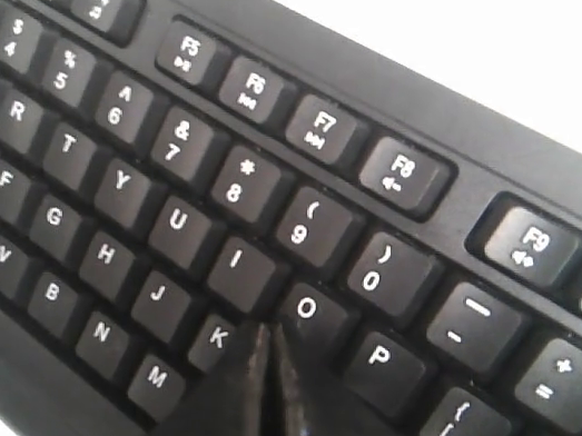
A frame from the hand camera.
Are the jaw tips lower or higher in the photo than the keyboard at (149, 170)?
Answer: lower
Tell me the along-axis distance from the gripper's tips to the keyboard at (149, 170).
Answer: approximately 0.037 meters
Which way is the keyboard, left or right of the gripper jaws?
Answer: left
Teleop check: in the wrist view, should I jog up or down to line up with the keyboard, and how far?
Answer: 0.041 meters up
